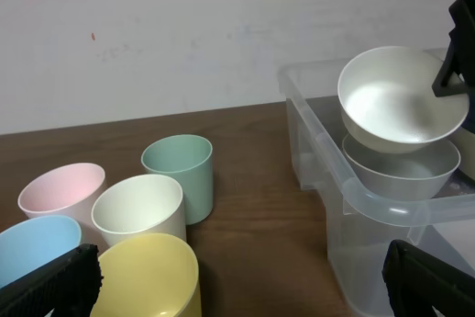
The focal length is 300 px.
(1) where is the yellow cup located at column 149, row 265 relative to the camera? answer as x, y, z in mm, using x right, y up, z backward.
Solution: (-66, -86, -226)
